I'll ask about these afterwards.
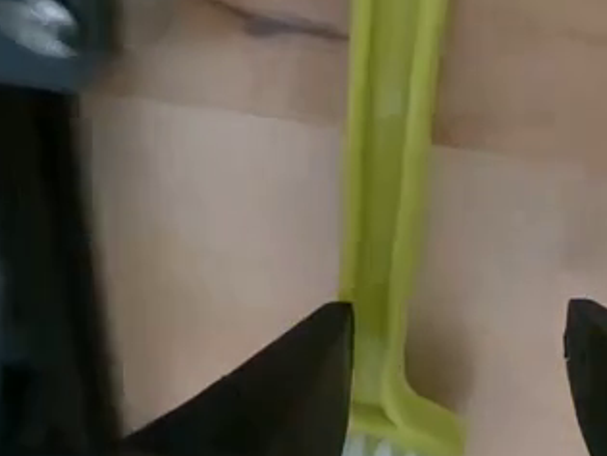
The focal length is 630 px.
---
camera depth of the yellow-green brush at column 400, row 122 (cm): 11.0
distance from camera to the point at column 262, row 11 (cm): 11.5
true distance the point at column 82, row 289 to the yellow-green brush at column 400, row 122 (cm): 8.4
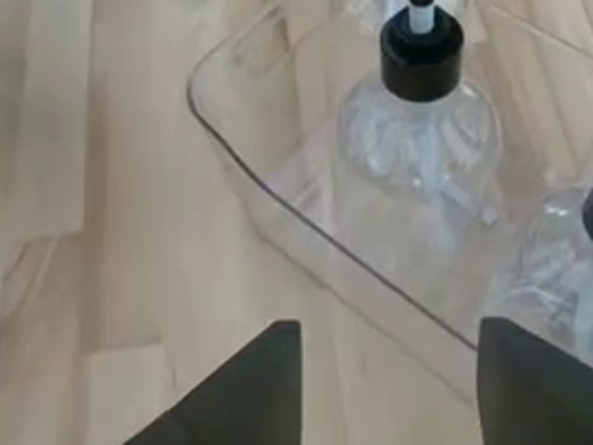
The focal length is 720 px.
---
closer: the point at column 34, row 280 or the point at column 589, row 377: point at column 589, row 377
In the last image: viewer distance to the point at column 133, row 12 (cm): 52.4
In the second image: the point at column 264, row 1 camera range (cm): 51.9
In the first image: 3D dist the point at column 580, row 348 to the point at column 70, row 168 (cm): 10.6
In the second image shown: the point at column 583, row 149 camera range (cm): 43.6
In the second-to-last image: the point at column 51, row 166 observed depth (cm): 13.2
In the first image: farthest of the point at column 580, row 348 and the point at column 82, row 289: point at column 82, row 289
